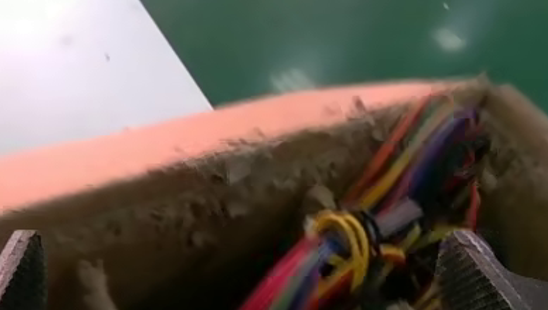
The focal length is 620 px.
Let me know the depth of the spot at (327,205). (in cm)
about 23.3cm

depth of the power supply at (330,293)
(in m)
about 0.204m

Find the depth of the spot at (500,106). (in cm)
about 27.7cm

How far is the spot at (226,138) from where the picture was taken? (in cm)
about 22.8cm

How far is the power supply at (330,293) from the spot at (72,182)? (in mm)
about 93mm

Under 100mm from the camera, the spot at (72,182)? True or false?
false

